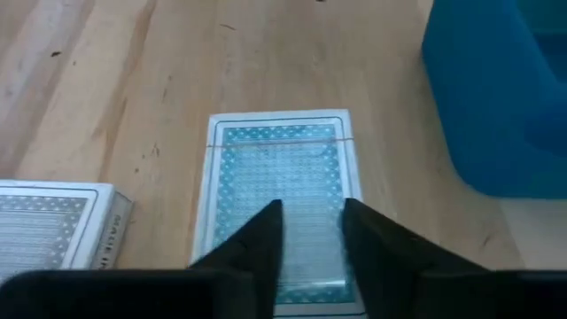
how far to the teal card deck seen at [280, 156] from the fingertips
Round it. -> 0.04 m
